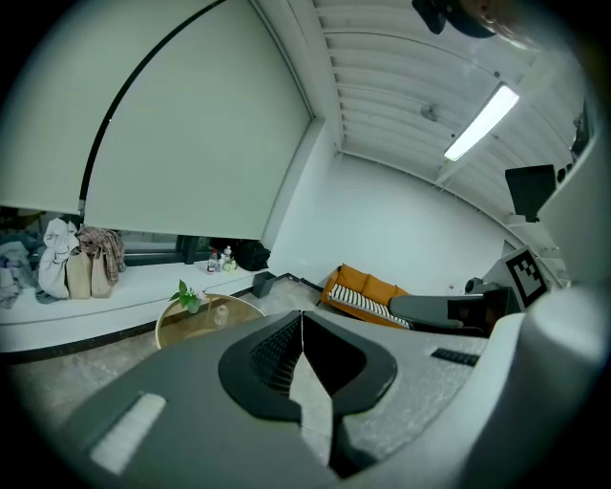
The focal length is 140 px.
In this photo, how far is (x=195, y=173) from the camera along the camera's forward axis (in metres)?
0.81

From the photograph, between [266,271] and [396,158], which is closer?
[266,271]

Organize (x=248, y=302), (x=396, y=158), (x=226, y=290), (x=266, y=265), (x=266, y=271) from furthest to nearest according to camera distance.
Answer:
(x=396, y=158), (x=266, y=271), (x=266, y=265), (x=248, y=302), (x=226, y=290)

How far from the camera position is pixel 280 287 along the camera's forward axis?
229.9 centimetres

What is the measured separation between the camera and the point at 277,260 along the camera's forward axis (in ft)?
6.98

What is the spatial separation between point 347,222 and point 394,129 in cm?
171.9

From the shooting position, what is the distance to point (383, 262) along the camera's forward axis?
7.788 ft

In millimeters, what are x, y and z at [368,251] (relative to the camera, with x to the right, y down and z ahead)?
(1187, 146, 2456)

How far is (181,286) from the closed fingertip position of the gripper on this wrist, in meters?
0.78

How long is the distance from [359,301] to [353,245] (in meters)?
1.01

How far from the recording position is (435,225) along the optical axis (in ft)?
6.85

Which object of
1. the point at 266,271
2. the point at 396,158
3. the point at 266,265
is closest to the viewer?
the point at 266,265

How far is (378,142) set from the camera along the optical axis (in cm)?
206.5

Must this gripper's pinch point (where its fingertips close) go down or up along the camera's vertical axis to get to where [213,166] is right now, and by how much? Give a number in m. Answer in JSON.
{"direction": "up", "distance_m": 0.638}

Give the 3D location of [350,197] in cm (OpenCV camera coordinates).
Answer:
(89.6, -86.8, 255.5)

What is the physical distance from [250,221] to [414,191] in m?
2.84

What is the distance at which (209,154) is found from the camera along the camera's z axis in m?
0.84

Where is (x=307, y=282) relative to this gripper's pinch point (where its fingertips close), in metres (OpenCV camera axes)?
(0.091, 0.711, 2.679)

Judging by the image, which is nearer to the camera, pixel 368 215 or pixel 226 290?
pixel 226 290

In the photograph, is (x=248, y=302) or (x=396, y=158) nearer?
(x=248, y=302)

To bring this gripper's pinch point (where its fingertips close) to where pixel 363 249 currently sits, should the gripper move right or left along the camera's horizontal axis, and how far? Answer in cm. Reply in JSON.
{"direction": "right", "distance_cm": 108.0}

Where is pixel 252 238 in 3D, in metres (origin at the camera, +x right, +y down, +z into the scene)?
(-0.622, -0.065, 1.726)

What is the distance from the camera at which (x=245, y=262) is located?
4.940 ft

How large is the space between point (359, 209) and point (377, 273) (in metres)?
1.21

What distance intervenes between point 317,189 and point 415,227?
1.91 meters

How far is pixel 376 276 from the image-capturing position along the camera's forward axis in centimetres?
240.2

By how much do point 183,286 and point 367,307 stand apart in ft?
6.81
